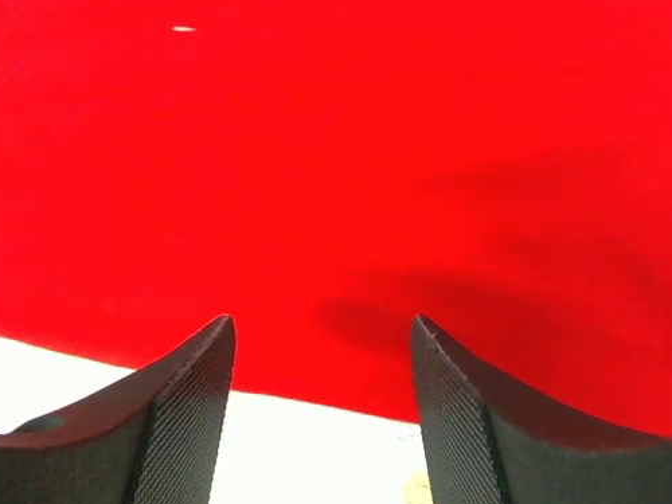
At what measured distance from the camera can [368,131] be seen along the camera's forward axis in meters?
0.18

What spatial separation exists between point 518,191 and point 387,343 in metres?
0.07

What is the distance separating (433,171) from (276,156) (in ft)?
0.19

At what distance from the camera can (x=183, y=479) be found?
9.7 cm

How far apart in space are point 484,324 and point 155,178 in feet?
0.47

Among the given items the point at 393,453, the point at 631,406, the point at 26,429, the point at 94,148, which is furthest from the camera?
the point at 94,148

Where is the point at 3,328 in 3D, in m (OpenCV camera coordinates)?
(-0.175, 0.040, 0.271)

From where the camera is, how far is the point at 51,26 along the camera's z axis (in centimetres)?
23.4

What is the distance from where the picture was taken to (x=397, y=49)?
0.574 ft

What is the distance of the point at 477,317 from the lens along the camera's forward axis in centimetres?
17.7

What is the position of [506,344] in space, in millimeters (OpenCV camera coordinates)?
(56, 30, 174)

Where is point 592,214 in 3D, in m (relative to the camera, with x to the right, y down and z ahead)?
(0.080, -0.012, 0.166)

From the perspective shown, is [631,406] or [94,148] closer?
[631,406]

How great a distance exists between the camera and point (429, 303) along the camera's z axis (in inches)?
7.19

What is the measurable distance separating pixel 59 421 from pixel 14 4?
0.802 ft

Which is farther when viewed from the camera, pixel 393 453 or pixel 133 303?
pixel 133 303

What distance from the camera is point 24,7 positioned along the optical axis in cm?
24.0

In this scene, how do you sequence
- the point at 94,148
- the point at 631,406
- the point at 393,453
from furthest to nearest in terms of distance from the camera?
the point at 94,148 → the point at 393,453 → the point at 631,406

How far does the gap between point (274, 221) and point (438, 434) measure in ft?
0.35

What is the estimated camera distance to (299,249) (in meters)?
0.19

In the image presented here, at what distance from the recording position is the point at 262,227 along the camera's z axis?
0.20 metres

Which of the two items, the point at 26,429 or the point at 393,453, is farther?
the point at 393,453

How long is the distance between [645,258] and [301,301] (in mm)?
114
